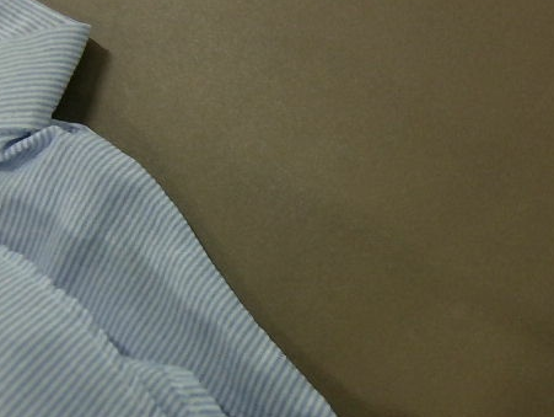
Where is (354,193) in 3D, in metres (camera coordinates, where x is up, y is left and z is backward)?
(0.005, -0.025, -0.184)

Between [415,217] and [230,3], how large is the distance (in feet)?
0.36

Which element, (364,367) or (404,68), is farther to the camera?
(404,68)

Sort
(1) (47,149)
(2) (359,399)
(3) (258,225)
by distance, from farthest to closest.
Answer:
(1) (47,149) > (3) (258,225) > (2) (359,399)

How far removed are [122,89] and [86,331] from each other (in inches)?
3.81

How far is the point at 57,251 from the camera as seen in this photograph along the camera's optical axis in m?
0.20

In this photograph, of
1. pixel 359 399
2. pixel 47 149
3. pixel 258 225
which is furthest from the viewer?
pixel 47 149

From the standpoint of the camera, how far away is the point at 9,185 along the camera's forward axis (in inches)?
8.21

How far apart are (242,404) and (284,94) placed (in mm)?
105

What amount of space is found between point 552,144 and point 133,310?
14.3 centimetres

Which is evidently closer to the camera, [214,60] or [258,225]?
[258,225]

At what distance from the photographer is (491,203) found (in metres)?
0.17

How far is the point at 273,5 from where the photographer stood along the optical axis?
8.37 inches

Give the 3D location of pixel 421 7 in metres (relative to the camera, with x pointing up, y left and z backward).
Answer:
(0.068, -0.049, -0.197)

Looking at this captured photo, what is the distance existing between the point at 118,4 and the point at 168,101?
0.173ft

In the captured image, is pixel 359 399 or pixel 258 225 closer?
pixel 359 399

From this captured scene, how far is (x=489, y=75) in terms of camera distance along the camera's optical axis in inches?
7.24

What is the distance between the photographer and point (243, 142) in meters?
0.20

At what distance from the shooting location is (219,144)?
0.20m

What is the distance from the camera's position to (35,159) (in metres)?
0.21

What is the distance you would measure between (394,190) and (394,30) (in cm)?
5.7

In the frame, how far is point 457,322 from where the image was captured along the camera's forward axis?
16.6 cm

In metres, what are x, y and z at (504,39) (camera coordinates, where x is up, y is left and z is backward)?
(0.054, -0.073, -0.186)
